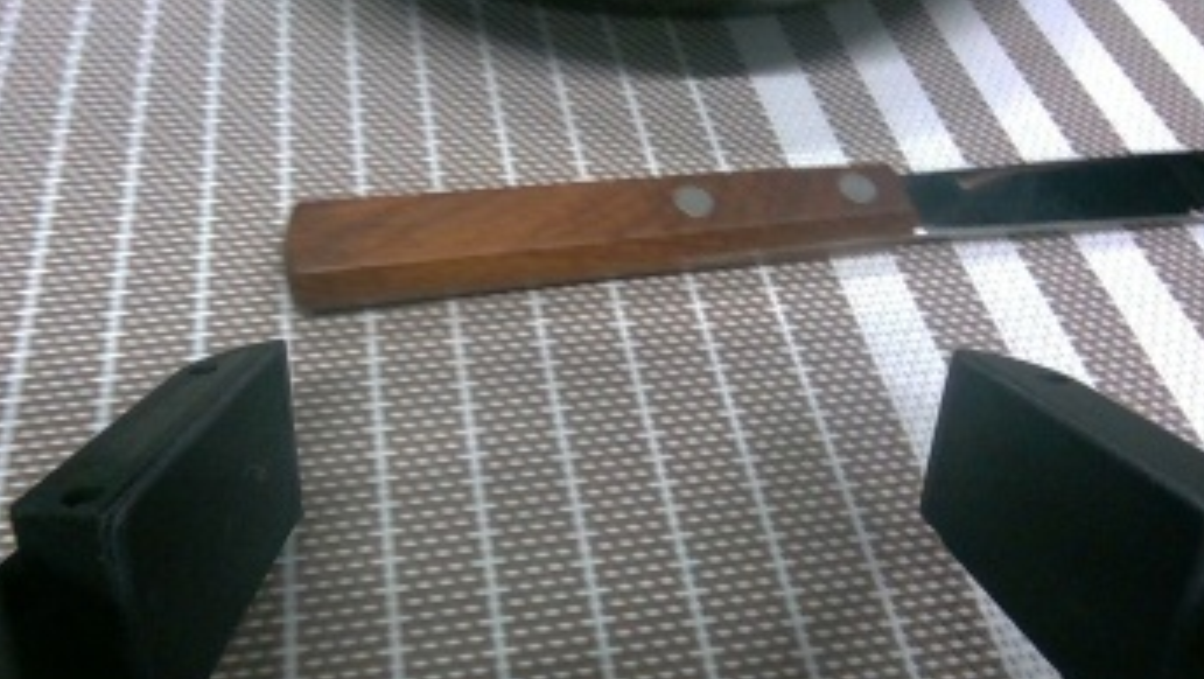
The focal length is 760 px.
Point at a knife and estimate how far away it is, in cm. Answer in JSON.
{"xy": [379, 250], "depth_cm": 11.3}
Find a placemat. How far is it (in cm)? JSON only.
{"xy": [617, 579], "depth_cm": 10.0}
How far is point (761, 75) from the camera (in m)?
0.149
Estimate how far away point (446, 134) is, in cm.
13.7
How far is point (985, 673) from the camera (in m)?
0.096
